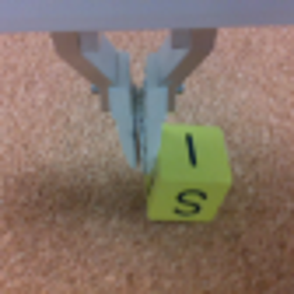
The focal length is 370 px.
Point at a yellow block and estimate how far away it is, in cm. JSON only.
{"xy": [190, 176], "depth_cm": 16.2}
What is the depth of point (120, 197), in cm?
20.1
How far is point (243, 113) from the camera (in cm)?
24.7
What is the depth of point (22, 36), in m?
0.288
